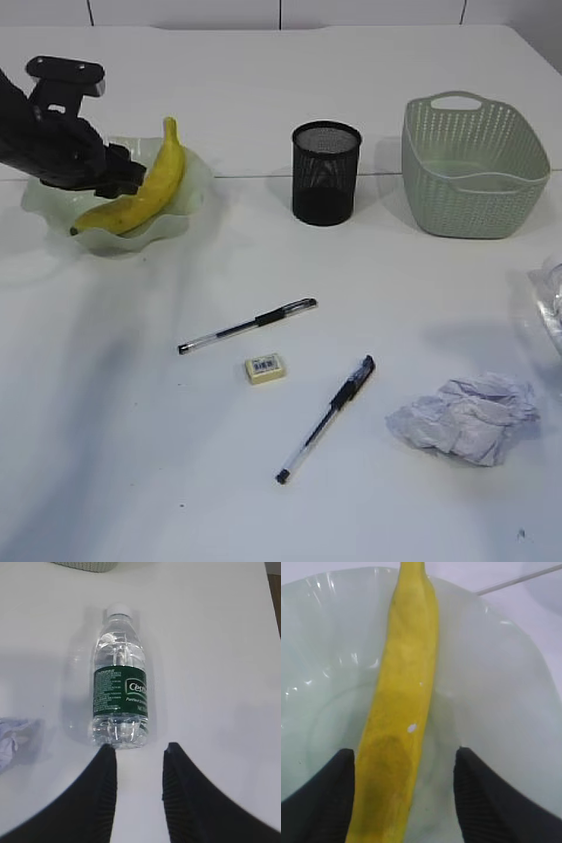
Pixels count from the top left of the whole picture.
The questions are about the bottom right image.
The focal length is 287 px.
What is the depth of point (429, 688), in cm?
18.0
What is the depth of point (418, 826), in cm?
17.8
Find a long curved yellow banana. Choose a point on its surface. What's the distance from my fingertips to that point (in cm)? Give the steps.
Where the fingertips would meet: pixel (405, 768), depth ≈ 12.0 cm
Long curved yellow banana: pixel (401, 697), depth ≈ 17.1 cm
Forward = object depth - fingertip depth = 17.1 - 12.0 = 5.1 cm
Right of the fingertips ≈ -0.1 cm
Down from the fingertips ≈ -2.9 cm
Distance = sqrt(forward^2 + right^2 + down^2) = sqrt(5.1^2 + (-0.1)^2 + (-2.9)^2) = 5.9 cm
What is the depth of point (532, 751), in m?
0.166
